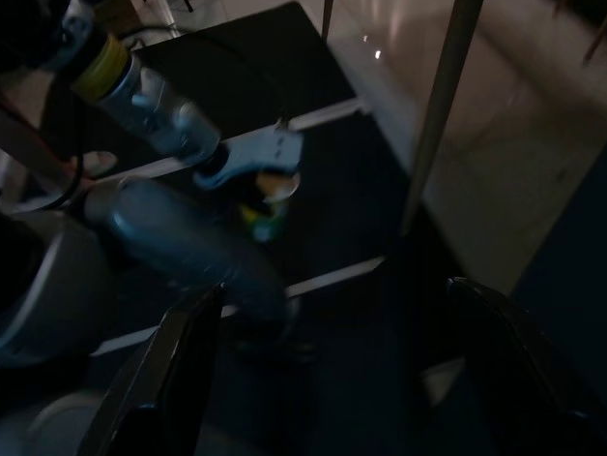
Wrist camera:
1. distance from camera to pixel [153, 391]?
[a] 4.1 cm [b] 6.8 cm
b
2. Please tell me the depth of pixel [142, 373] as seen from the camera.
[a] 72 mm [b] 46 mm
a
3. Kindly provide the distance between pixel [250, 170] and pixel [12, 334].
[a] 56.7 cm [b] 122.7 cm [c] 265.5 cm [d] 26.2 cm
d
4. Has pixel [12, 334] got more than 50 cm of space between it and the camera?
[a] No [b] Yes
a
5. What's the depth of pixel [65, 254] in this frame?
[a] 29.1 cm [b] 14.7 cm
a
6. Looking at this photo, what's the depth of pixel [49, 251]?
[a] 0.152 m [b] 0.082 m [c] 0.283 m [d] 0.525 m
c
